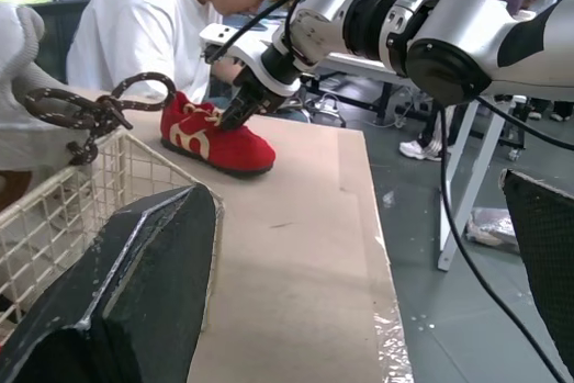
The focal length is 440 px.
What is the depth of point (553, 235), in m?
0.08
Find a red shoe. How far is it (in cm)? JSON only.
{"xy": [240, 154], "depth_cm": 49.7}
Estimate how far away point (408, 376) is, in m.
0.30
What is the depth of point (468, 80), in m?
0.32
